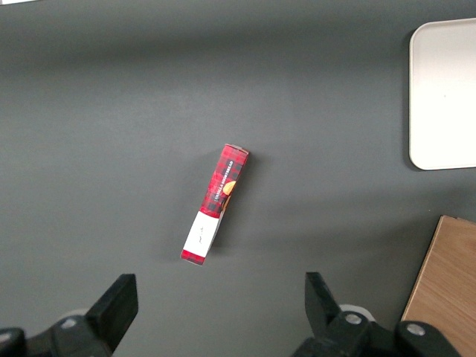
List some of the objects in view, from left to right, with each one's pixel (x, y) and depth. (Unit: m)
red shortbread cookie box: [203, 231], 0.486 m
white tray: [442, 54], 0.508 m
brown wooden box: [443, 295], 0.497 m

